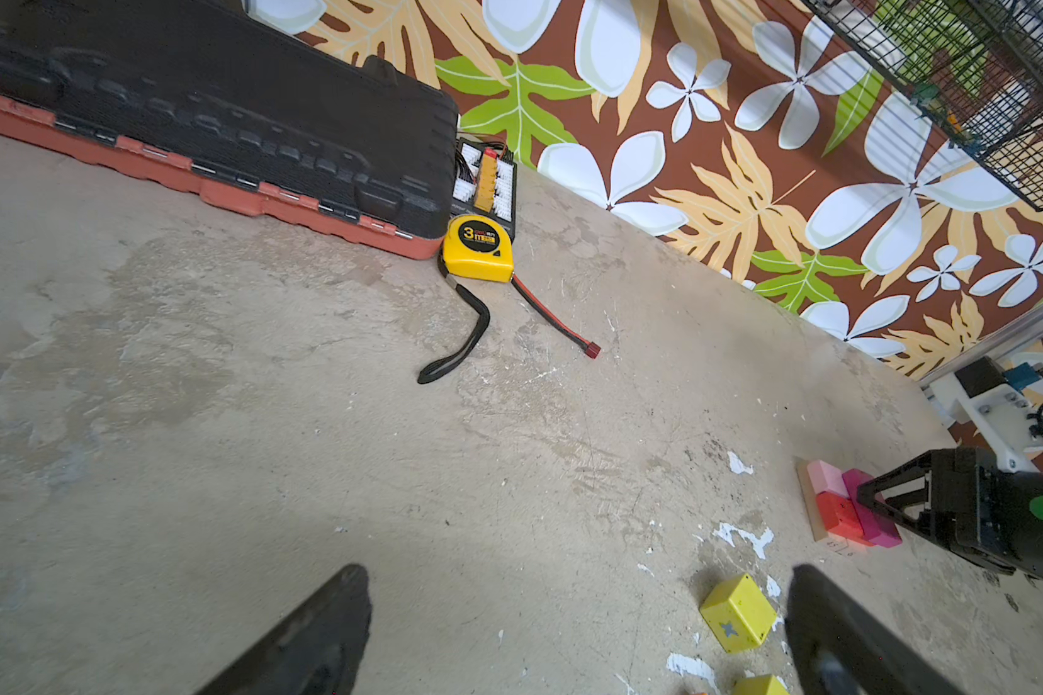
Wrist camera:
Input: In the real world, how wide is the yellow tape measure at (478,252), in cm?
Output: My estimate is 5.5 cm.
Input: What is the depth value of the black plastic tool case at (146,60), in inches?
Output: Close to 9.8 in.
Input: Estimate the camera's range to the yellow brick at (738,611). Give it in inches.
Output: The camera is 10.4 in from the yellow brick at (738,611).
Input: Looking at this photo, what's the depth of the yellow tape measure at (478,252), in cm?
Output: Roughly 35.1 cm.
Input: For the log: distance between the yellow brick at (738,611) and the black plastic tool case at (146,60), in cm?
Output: 47.2 cm
